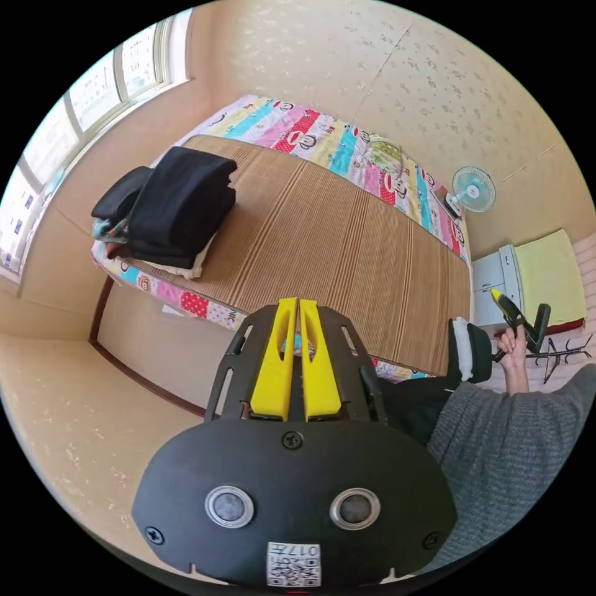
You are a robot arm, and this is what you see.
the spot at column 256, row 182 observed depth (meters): 0.598
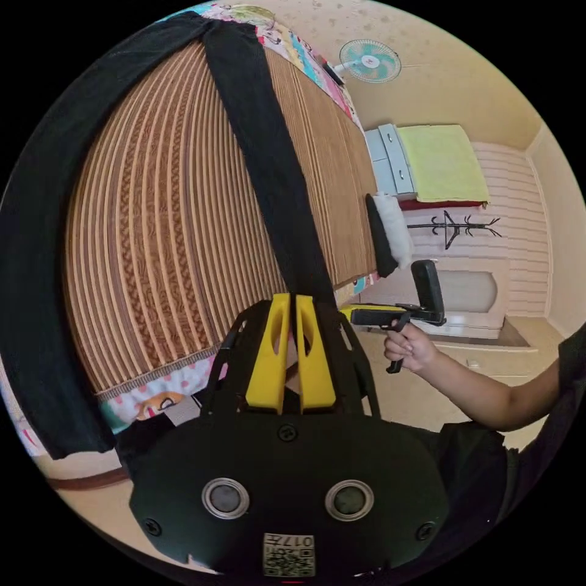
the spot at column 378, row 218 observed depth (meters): 0.543
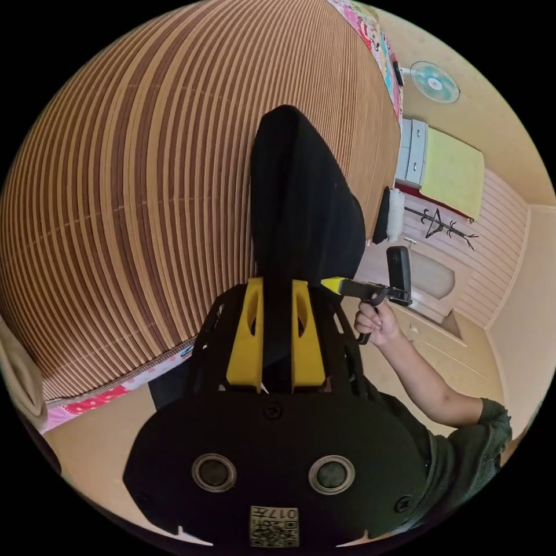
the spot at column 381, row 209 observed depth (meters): 0.725
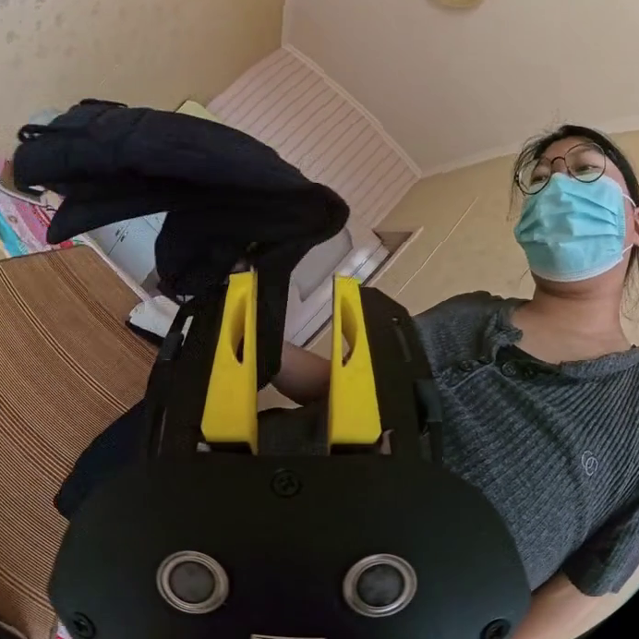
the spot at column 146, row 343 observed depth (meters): 0.885
